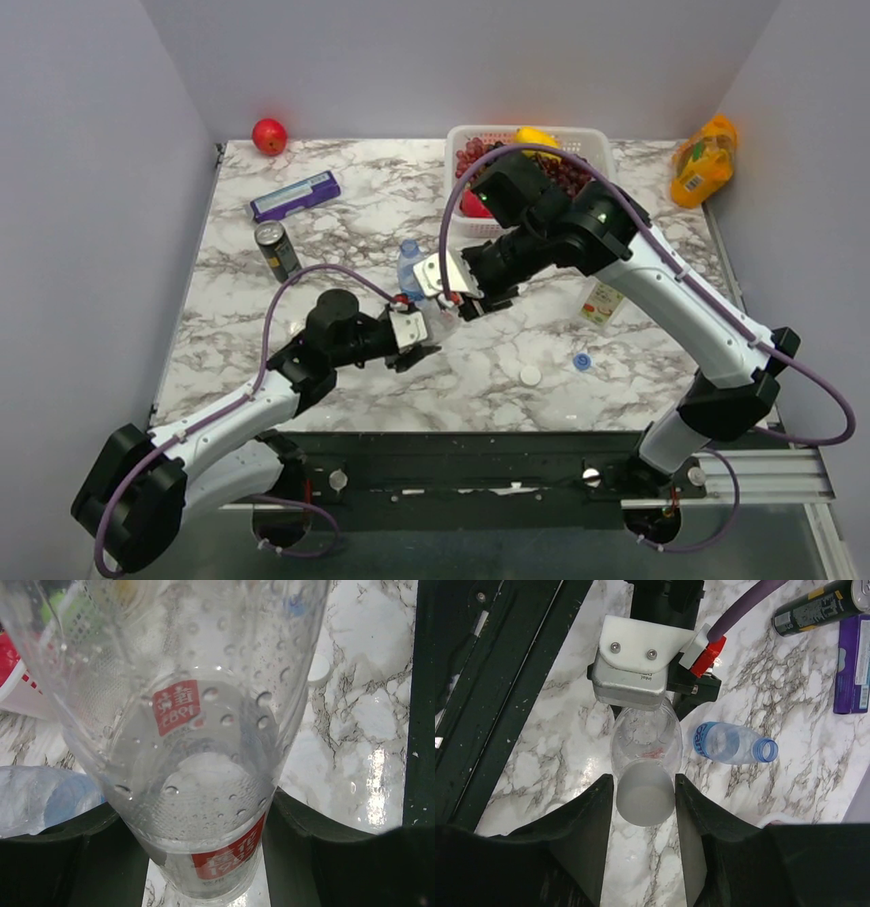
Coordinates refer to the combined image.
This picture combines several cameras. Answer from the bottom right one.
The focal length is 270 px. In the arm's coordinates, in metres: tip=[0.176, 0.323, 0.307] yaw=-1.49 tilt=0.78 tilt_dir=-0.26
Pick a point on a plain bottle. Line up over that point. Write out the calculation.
Plain bottle: pixel (645, 738)
Spot straight below the gripper: (643, 780)
Error right in the image ≈ 0.015 m
Error up in the image ≈ 0.018 m
Image right, in the arm's axes = (cos(yaw), sin(yaw)) = (cos(-1.49), sin(-1.49)) = (0.081, -0.997)
Image up, in the arm's axes = (-sin(yaw), cos(yaw)) = (0.997, 0.081)
Move = error right * image right + error up * image up = 0.015 * (0.081, -0.997) + 0.018 * (0.997, 0.081) = (0.019, -0.013) m
New position = tip + move = (0.176, 0.323) + (0.019, -0.013) = (0.195, 0.310) m
Length of the move = sqrt(0.019^2 + (-0.013)^2) = 0.023 m
Lined up to begin with (within 0.02 m)? 0.023 >= 0.02, so no
